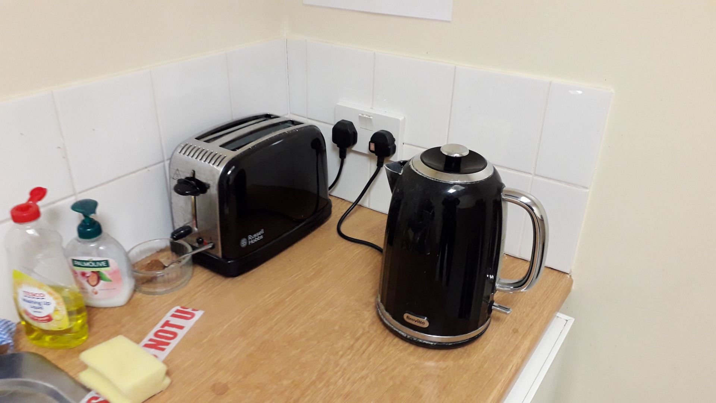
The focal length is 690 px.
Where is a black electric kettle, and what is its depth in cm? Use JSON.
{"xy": [449, 246], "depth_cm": 82.0}
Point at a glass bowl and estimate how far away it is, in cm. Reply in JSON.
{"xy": [155, 270], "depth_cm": 97.3}
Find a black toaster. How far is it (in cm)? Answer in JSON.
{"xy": [249, 189], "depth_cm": 96.9}
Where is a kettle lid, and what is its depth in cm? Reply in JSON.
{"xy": [453, 164], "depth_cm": 82.0}
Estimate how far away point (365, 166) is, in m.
1.171
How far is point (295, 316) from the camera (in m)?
0.935
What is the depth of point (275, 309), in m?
0.945
